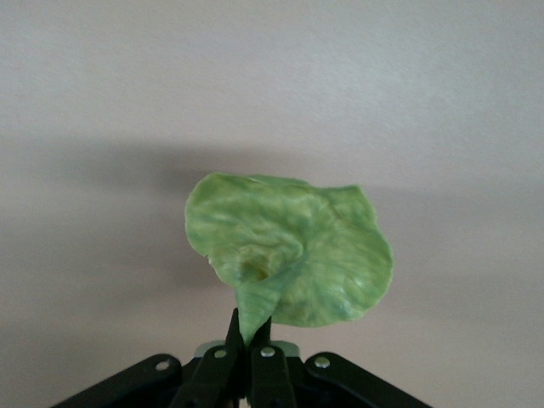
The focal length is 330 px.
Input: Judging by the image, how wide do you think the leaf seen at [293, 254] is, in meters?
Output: 0.082 meters.
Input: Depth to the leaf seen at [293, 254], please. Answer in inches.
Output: 5.9 inches.
